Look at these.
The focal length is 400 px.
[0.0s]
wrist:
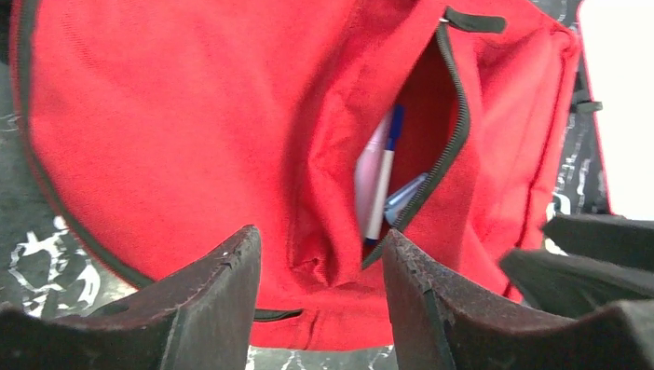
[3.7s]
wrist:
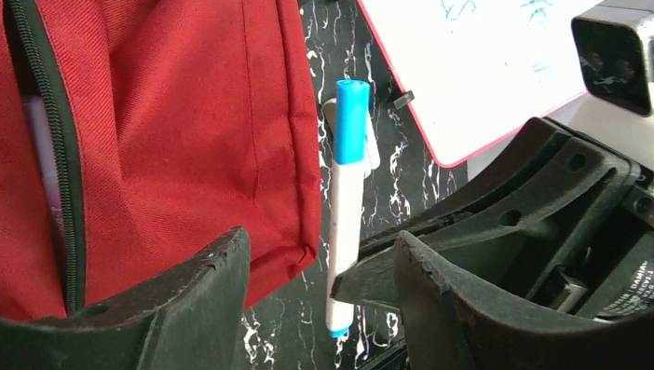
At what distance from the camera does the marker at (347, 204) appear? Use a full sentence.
The depth of the marker at (347, 204) is 16.2 cm.

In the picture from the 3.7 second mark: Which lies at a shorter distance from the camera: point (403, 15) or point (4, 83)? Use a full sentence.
Of point (403, 15) and point (4, 83), the lower depth value goes to point (4, 83).

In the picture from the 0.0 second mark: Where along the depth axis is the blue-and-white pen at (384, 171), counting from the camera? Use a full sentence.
The distance from the camera to the blue-and-white pen at (384, 171) is 26.2 cm.

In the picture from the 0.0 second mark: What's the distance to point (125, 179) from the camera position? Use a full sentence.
The image puts point (125, 179) at a depth of 22.7 cm.

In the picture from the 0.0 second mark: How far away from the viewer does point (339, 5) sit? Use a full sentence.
The camera's distance to point (339, 5) comes out to 27.7 cm.

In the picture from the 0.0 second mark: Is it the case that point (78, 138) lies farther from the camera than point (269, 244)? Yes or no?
No.

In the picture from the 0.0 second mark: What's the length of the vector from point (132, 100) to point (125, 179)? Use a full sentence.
The estimated distance from point (125, 179) to point (132, 100) is 4.4 cm.

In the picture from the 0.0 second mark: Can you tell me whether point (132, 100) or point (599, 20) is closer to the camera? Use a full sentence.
Of point (132, 100) and point (599, 20), the shallower in depth is point (132, 100).

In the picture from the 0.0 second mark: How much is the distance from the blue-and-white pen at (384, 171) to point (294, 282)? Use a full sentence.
The distance separating the blue-and-white pen at (384, 171) and point (294, 282) is roughly 9.9 cm.

